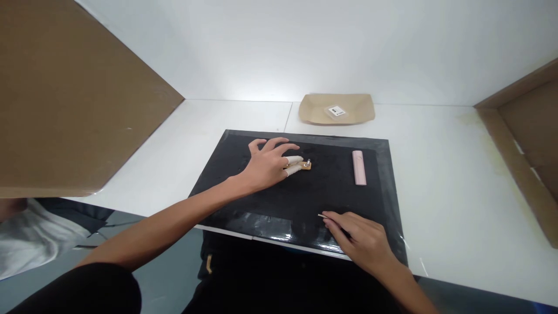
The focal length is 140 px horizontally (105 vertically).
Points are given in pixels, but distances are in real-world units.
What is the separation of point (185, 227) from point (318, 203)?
9.46 inches

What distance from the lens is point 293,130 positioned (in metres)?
0.393

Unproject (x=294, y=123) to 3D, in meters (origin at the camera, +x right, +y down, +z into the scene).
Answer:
(0.036, -0.126, 0.403)

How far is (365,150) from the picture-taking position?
337 millimetres

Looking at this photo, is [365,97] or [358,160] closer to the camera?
[358,160]

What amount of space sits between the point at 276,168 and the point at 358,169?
190mm

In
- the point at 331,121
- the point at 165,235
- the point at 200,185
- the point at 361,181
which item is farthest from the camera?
the point at 331,121

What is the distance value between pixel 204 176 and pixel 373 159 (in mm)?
416

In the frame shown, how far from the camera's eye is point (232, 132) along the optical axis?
40.9 cm

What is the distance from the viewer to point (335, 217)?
23.8 cm

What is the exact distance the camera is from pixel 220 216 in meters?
0.297

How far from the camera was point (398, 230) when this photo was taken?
250 mm

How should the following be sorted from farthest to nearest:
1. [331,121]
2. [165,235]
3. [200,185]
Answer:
[331,121]
[200,185]
[165,235]

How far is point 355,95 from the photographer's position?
0.377m

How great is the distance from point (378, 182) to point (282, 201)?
8.44 inches

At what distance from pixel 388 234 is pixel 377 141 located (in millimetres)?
259

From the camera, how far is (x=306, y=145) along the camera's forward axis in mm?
362

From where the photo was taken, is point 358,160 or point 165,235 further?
point 358,160

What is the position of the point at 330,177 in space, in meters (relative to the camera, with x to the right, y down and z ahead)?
(0.109, 0.064, 0.309)

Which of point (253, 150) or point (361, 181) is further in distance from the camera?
point (361, 181)

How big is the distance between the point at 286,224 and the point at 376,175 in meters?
0.236

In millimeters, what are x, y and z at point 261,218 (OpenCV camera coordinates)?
(-44, 170, 287)

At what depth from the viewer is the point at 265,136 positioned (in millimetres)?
392
